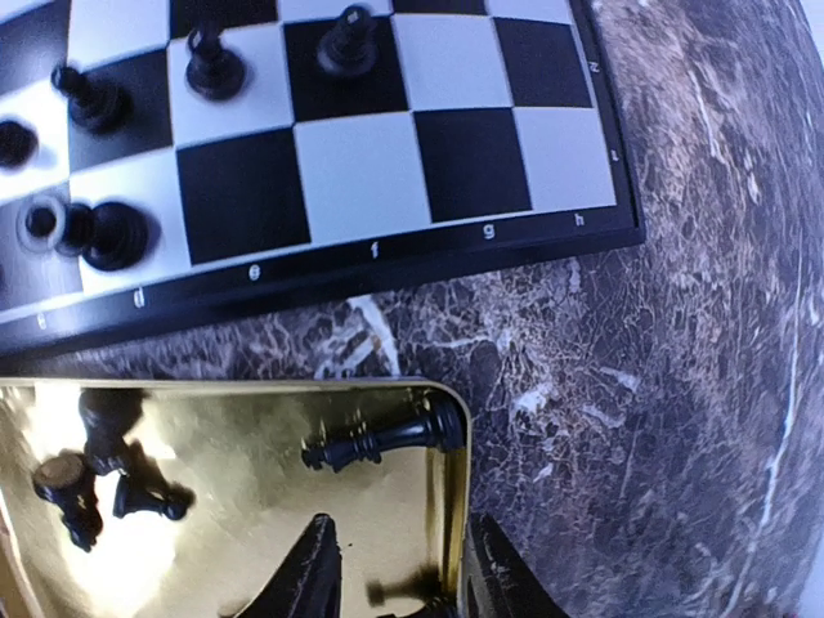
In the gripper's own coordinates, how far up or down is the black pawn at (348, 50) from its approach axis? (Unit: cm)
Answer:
up by 10.4 centimetres
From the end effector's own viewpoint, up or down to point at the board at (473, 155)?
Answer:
up
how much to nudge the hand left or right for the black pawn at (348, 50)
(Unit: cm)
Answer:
left by 1.4 centimetres
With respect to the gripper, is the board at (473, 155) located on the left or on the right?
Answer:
right
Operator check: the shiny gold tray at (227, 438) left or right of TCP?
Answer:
left
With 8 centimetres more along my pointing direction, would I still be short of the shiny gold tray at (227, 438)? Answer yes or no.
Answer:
no
